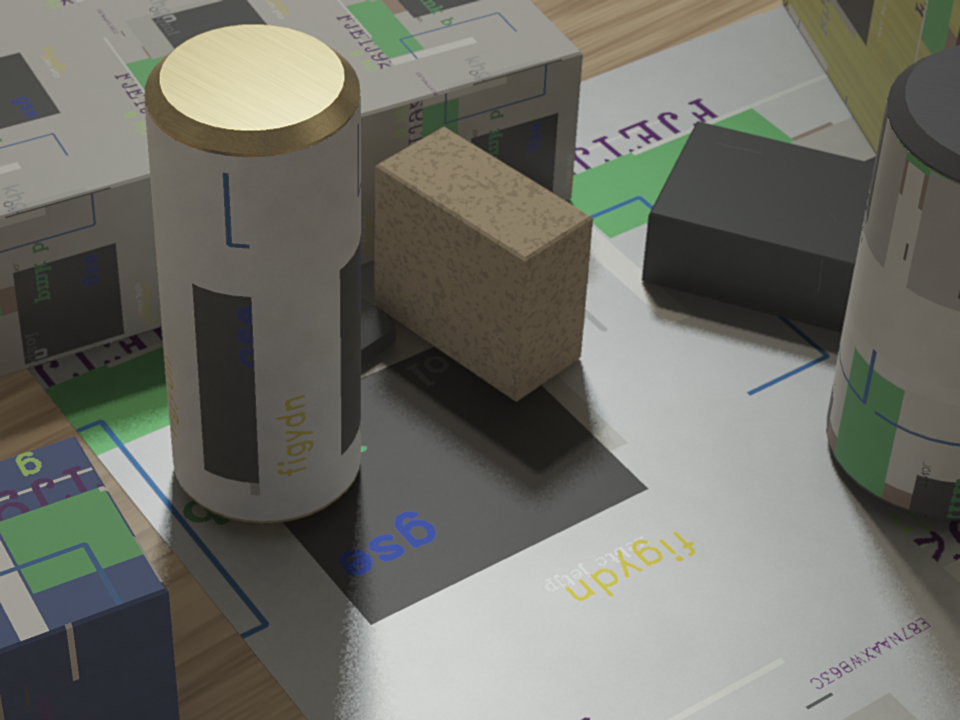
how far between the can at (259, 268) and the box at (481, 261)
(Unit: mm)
101
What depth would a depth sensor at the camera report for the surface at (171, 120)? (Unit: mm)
539
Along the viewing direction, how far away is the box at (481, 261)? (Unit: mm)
641
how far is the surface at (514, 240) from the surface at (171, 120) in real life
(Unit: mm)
128
